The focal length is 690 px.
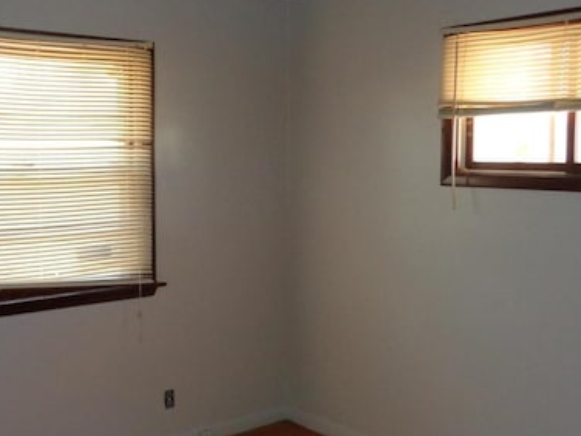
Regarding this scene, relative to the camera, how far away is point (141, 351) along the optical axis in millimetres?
3580

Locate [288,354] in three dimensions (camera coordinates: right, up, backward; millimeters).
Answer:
(-19, -833, -4273)

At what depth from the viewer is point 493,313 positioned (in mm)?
3236

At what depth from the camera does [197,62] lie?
371 cm

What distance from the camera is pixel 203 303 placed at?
3.83 metres

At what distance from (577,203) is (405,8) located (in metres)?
1.28

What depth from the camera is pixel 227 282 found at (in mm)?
3936

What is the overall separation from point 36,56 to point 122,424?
189cm

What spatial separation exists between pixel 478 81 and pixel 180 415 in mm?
2299

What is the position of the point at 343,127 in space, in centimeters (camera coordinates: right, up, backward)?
(29, 50, -385)

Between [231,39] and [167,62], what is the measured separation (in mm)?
453

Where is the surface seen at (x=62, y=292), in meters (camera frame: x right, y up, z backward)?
(-1.10, -0.36, -3.27)

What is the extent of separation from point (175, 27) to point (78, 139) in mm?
835

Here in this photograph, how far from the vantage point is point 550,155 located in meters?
3.09

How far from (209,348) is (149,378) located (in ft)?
1.31

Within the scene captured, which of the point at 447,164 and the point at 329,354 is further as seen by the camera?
the point at 329,354

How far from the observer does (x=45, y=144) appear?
10.3 ft

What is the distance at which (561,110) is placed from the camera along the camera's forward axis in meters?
2.93

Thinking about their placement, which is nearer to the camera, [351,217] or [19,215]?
[19,215]

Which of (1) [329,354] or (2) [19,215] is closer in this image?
(2) [19,215]

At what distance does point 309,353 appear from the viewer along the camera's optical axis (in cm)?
415
